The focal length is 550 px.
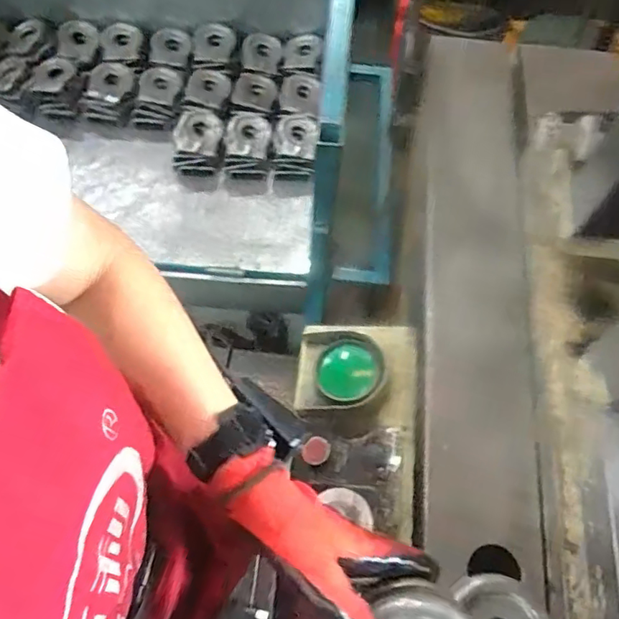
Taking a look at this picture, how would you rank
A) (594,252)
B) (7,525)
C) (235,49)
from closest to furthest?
(7,525) < (594,252) < (235,49)

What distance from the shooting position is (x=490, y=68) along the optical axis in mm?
845

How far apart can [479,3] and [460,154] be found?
170.4 cm

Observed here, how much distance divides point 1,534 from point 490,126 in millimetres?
862

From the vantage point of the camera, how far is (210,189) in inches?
47.28

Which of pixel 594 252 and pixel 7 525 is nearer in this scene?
pixel 7 525

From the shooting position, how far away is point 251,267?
3.681 feet

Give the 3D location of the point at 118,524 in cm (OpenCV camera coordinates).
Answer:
(-9.8, 11.1, 28.3)

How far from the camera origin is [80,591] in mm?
249

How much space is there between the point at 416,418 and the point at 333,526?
0.790ft

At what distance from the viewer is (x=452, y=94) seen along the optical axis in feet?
2.891

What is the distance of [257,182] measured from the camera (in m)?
1.205

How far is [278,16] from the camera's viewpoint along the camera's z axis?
48.44 inches

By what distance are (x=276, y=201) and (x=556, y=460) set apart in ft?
2.749

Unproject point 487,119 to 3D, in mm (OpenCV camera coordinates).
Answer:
(282, -301, 873)

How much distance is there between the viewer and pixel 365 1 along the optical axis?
76.57 inches

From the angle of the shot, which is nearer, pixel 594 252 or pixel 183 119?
pixel 594 252

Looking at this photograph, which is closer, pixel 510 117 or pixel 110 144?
pixel 510 117

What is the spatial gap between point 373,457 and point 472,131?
22.65 inches

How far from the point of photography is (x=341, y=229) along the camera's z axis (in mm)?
1645

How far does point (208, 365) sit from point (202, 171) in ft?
2.861

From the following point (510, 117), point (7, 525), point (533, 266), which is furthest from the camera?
point (510, 117)

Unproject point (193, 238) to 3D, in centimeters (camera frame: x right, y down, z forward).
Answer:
(-23.5, -14.3, 111.4)
